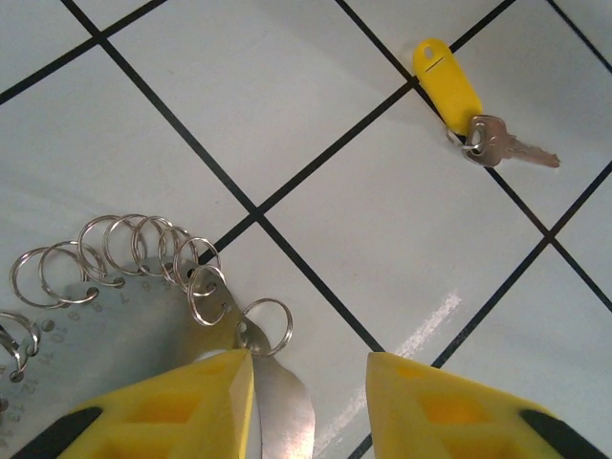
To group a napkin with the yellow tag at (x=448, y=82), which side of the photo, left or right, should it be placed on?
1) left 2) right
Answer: 2
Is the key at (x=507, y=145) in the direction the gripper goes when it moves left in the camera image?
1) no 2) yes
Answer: 1
